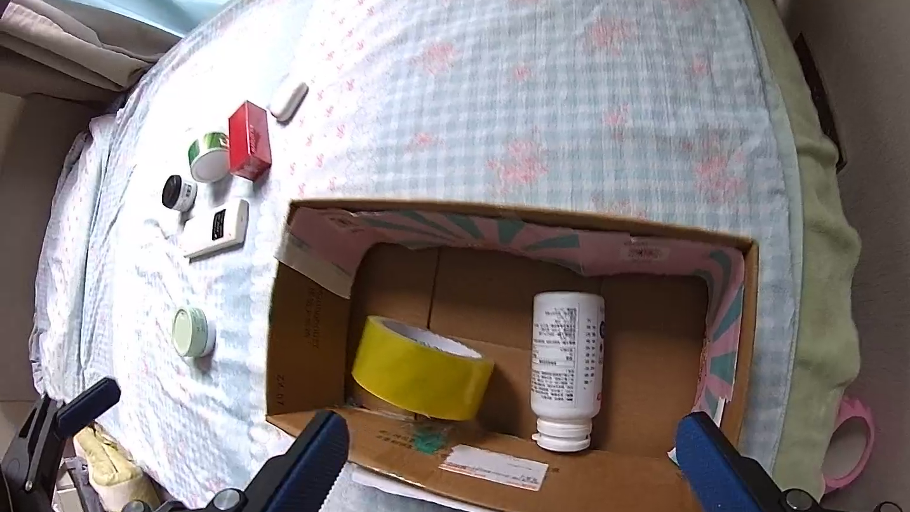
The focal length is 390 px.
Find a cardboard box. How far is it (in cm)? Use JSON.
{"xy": [460, 270], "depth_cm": 31.8}
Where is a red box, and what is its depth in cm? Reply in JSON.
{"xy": [248, 124], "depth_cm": 37.3}
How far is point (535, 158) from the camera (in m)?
0.310
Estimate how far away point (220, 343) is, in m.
0.409
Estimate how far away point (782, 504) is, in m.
0.061
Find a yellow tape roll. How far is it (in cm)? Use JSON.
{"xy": [418, 370], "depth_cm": 23.6}
